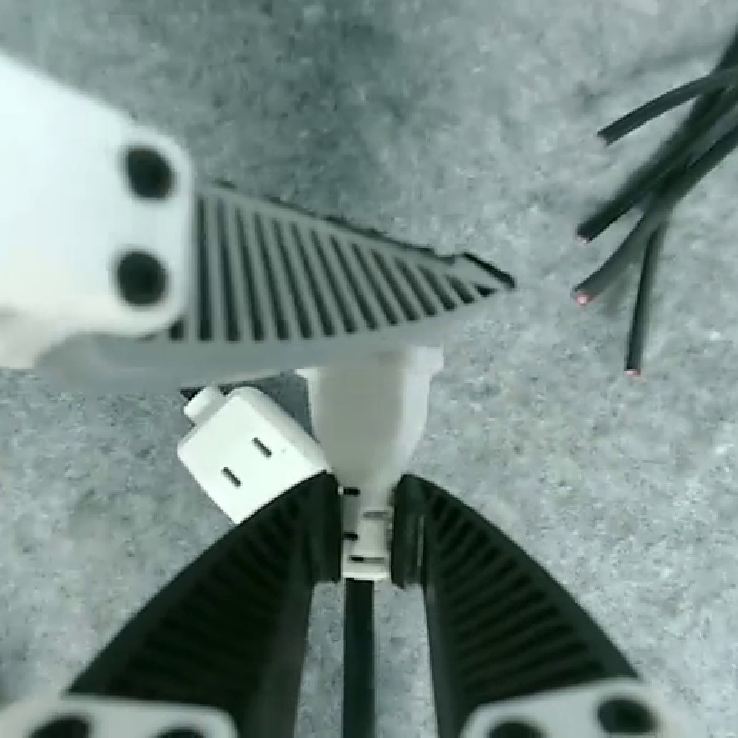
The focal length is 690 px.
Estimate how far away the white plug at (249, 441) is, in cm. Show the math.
Real span ≈ 3.2 cm
Edge pixels: (198, 483), (285, 412)
Span in the image = √((285 - 198)² + (483 - 412)²) = 112 px
Distance from the camera = focal length · real span / span in the image = 690 · 3.2 / 112 = 19.7 cm
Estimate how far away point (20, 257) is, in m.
0.069
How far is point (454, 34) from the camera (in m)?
0.209
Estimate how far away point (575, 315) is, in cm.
21.7
